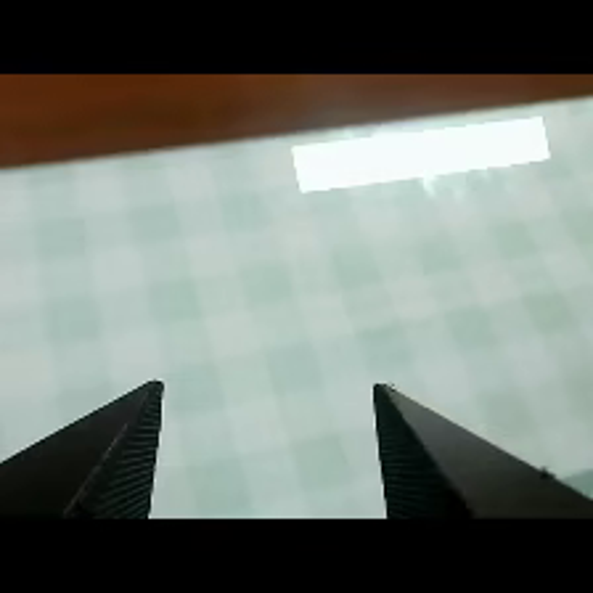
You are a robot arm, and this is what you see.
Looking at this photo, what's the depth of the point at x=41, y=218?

49.8 centimeters

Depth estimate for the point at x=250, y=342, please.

48.1 centimeters

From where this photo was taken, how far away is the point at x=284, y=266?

51.3 centimeters

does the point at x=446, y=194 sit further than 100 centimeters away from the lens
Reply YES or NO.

NO

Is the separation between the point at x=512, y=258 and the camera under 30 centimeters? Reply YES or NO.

NO

